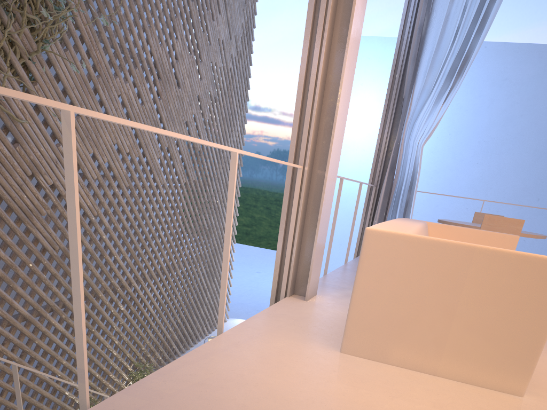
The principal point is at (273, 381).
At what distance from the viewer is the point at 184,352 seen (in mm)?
4775

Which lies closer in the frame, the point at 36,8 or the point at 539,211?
the point at 36,8

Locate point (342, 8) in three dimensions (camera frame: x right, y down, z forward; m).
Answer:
(0.23, -1.24, 1.46)

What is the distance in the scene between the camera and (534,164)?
25.8ft

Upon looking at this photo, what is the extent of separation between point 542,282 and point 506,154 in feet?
28.5

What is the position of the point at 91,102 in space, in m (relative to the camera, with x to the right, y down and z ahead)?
(-1.06, -1.63, 2.57)

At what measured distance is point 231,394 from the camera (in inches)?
37.2

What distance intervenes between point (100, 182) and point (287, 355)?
2.32 m

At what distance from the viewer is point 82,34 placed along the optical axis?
2403 mm

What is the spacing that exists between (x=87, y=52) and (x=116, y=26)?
0.91ft

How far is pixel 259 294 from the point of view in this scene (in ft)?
25.1

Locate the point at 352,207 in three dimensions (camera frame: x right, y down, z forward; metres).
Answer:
(1.65, -3.62, 9.16)

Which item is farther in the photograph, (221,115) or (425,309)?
(221,115)

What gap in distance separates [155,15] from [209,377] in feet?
10.6

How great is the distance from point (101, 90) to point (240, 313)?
3944 mm

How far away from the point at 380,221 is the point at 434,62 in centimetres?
101

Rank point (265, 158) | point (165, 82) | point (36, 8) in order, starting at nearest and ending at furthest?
1. point (265, 158)
2. point (36, 8)
3. point (165, 82)

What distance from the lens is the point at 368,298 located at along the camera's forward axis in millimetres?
1191

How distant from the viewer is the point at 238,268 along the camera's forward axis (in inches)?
374

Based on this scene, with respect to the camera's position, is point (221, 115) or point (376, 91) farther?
point (376, 91)

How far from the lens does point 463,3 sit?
2.73 meters

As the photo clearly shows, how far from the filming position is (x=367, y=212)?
3.33 meters

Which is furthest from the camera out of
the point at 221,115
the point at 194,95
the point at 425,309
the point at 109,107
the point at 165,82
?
the point at 221,115
